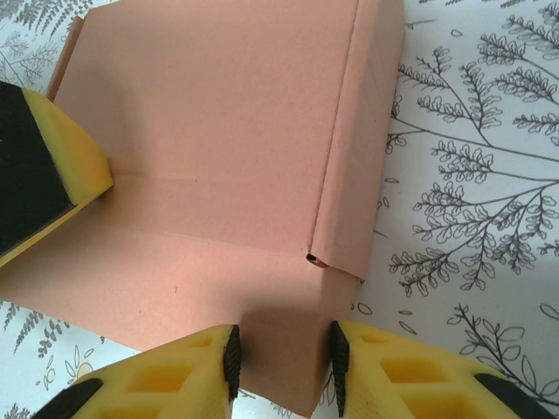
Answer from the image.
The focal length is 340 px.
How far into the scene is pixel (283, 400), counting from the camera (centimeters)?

8.9 cm.

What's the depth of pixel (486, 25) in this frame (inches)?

4.7 in.

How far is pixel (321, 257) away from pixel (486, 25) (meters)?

0.106 m.

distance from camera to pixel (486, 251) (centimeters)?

10.1 cm.

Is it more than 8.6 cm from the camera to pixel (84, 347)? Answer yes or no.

Yes.

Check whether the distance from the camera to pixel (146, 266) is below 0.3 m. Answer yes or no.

Yes.

